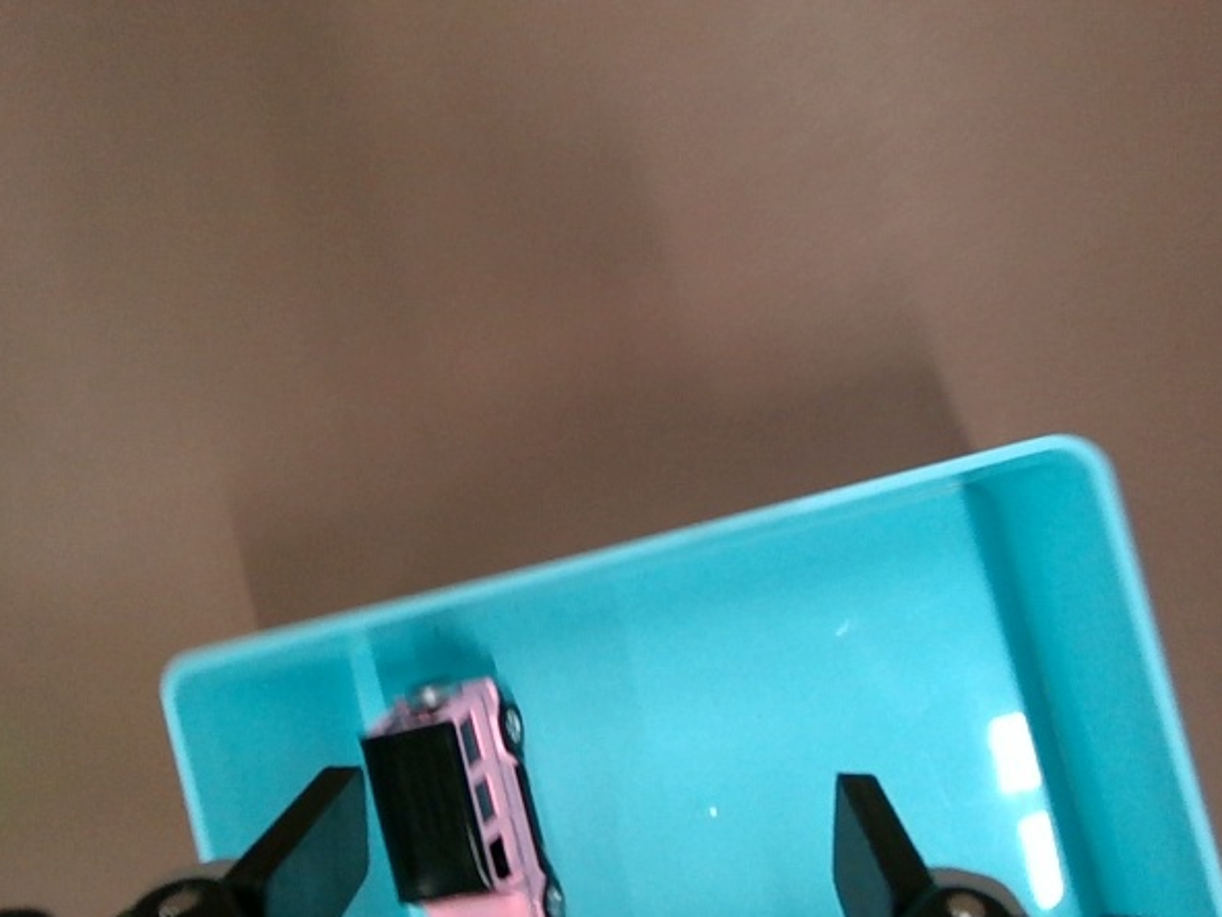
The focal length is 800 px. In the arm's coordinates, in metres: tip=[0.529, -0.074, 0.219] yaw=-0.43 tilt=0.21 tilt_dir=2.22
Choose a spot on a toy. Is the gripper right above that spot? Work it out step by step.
Toy: pixel (451, 785)
Spot straight below the gripper: (713, 621)
Gap right in the picture ≈ -0.095 m
Gap up in the picture ≈ -0.055 m
Picture right, in the arm's axes = (cos(yaw), sin(yaw)) = (cos(-0.43), sin(-0.43)) = (0.909, -0.417)
Picture up, in the arm's axes = (-sin(yaw), cos(yaw)) = (0.417, 0.909)
Move = gap right × picture right + gap up × picture up = -0.095 × (0.909, -0.417) + (-0.055) × (0.417, 0.909) = (-0.109, -0.010) m
Target = tip + move = (0.529, -0.074) + (-0.109, -0.010) = (0.420, -0.084) m
Length of the move = √((-0.109)² + (-0.010)²) = 0.109 m
Lined up (within 0.02 m)? 0.109 ≥ 0.02, so no
